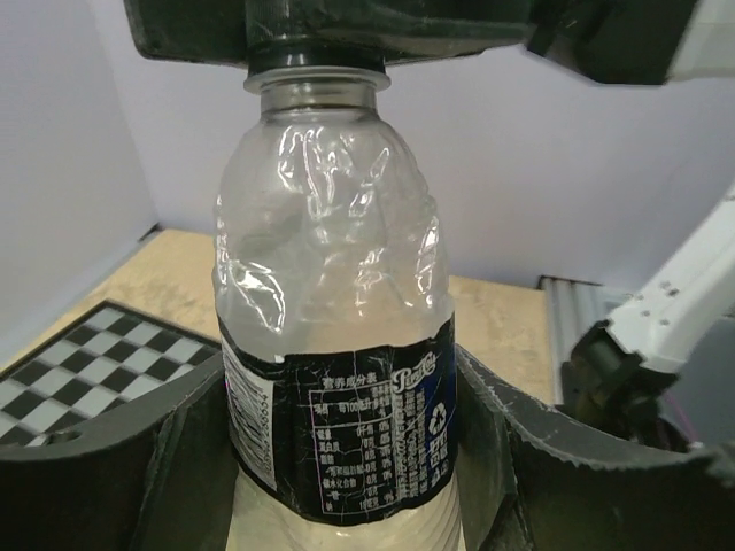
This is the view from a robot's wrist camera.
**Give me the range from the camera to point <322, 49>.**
Looks like 0.085 m.

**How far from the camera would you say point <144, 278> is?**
That's 0.731 m.

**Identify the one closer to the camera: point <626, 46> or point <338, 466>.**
It's point <338, 466>.

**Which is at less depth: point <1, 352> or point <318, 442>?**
It looks like point <318, 442> is nearer.

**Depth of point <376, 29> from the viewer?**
Maybe 0.082 m.

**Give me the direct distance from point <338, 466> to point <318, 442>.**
Around 0.007 m, point to point.

